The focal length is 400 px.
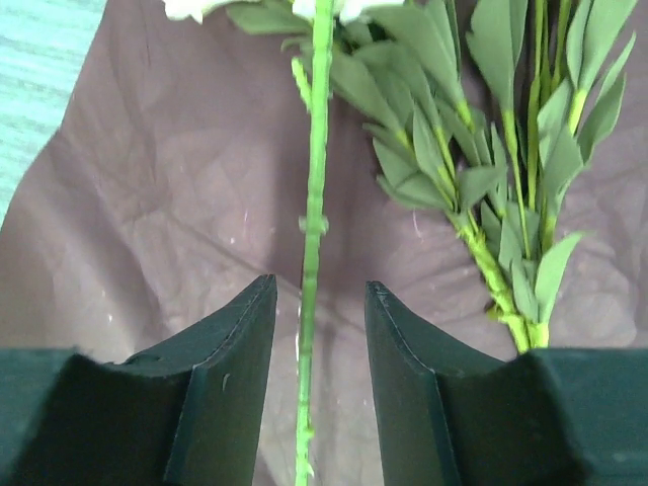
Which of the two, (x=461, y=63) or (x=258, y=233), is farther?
(x=258, y=233)

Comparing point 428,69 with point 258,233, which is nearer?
point 428,69

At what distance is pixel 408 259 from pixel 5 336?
205mm

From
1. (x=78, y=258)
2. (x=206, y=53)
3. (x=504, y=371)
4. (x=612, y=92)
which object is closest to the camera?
(x=504, y=371)

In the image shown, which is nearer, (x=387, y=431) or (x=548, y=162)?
(x=387, y=431)

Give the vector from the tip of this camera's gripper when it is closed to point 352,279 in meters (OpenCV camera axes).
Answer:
(0.015, -0.001, 0.028)

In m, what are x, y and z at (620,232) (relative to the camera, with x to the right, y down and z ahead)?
(0.122, -0.004, 0.163)

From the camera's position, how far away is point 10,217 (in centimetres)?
18.3

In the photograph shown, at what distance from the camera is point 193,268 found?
0.597 ft

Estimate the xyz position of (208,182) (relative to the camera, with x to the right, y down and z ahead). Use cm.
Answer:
(-5.1, -2.6, 17.1)

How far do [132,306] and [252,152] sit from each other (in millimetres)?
94

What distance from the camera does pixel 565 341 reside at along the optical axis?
6.91 inches

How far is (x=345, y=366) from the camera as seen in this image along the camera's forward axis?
0.189 m

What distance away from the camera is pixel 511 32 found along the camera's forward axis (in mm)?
125

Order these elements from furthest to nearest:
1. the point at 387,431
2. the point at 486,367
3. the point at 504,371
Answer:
the point at 387,431, the point at 486,367, the point at 504,371

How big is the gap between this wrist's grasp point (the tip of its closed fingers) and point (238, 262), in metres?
0.048

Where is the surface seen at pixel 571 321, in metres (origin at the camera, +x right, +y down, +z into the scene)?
(0.108, 0.035, 0.173)

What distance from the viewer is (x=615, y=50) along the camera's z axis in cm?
14.2

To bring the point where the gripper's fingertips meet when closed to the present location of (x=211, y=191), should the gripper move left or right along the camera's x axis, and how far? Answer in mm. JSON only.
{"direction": "left", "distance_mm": 47}

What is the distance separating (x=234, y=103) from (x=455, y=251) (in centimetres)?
11.1

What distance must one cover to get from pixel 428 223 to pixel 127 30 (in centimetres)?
14.7

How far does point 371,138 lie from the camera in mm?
160

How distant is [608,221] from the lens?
0.531 feet

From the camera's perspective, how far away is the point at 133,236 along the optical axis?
18.0 cm

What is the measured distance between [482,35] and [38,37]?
0.573ft

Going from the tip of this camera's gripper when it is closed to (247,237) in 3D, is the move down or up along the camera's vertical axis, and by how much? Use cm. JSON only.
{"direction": "up", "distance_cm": 2.0}

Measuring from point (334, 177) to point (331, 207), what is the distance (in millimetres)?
13
